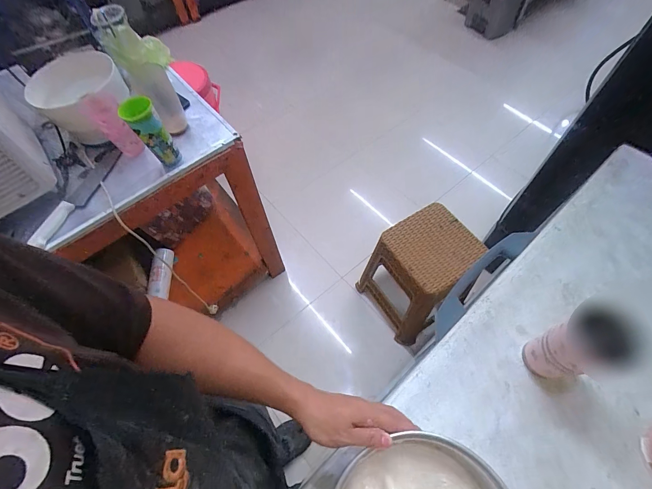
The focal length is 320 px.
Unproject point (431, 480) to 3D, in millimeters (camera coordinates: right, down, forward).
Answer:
(143, 321, 438)

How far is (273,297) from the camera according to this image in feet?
5.672

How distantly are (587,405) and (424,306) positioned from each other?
80.2 cm

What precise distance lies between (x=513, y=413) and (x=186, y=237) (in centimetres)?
151.9

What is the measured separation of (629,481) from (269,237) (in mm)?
1223

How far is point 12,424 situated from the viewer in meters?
0.167

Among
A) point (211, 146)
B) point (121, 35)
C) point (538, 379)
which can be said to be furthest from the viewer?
point (121, 35)

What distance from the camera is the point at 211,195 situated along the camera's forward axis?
1.563 m

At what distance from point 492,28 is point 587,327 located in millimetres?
1898

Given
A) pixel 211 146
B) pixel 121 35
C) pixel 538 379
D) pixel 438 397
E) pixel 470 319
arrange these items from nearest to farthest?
pixel 538 379 → pixel 438 397 → pixel 470 319 → pixel 211 146 → pixel 121 35

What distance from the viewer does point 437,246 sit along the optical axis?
1090mm

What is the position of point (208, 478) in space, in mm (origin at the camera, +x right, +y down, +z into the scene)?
(-103, 205, 283)

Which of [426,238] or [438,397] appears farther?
[426,238]

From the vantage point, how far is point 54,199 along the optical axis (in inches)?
31.39

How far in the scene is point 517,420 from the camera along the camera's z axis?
0.521 meters

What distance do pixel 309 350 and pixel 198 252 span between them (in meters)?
0.770

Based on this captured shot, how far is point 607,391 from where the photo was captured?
0.531 meters

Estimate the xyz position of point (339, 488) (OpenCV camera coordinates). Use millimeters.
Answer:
(16, 302, 398)

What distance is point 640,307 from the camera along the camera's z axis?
23.40 inches

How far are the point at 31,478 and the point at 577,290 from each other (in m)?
0.774

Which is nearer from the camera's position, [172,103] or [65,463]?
[65,463]

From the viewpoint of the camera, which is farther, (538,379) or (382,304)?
(382,304)

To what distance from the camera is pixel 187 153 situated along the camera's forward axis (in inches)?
36.91
